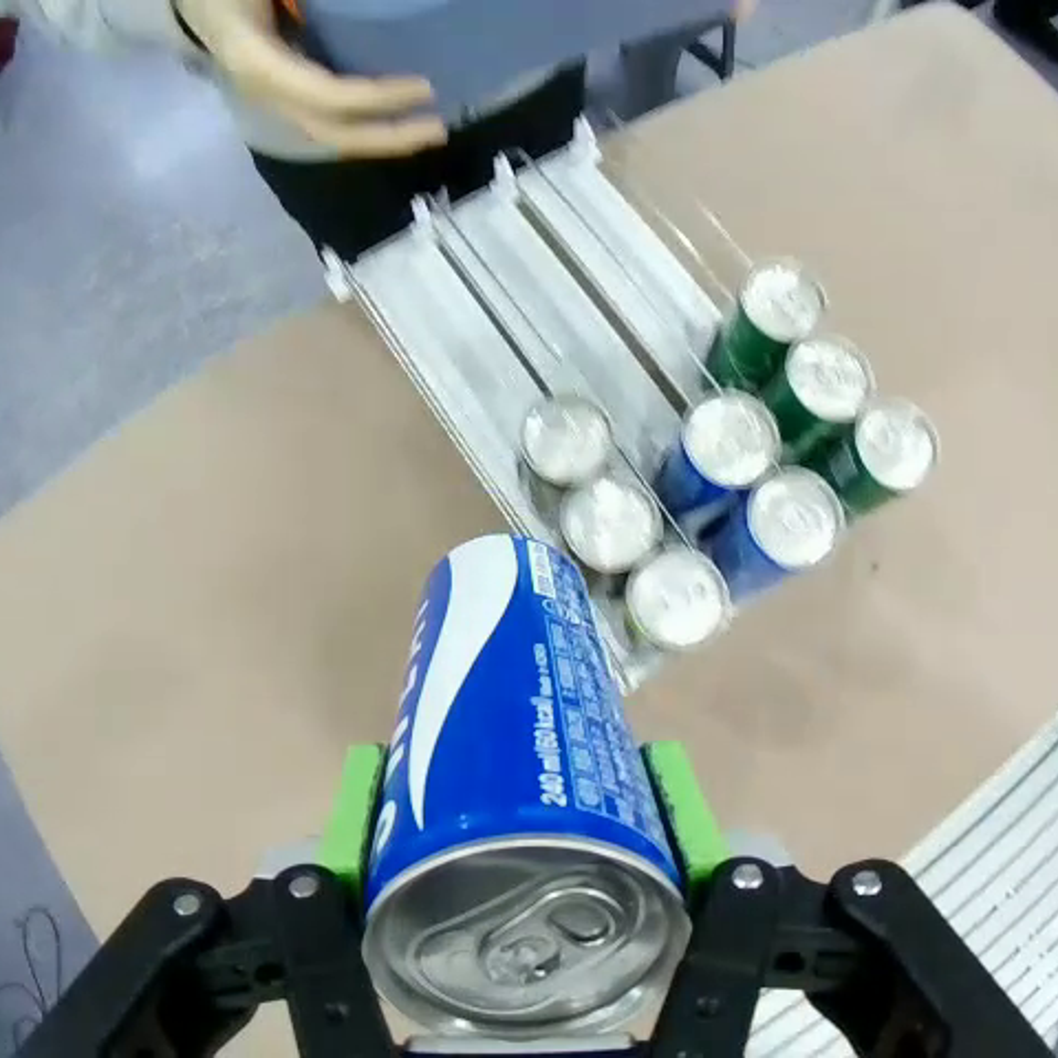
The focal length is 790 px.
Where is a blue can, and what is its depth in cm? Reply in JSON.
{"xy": [785, 530], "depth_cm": 39.1}
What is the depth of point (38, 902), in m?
1.305
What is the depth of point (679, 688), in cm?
51.6
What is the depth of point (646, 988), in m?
0.109
